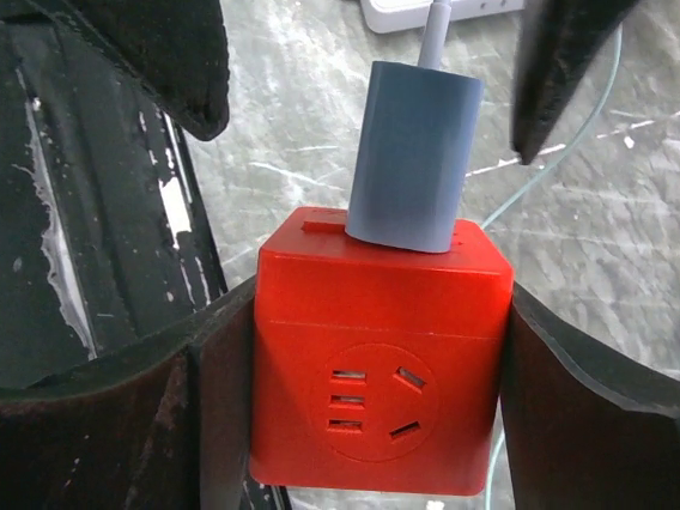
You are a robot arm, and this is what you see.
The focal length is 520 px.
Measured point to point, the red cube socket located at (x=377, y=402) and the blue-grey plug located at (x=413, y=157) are 0.057m apart.
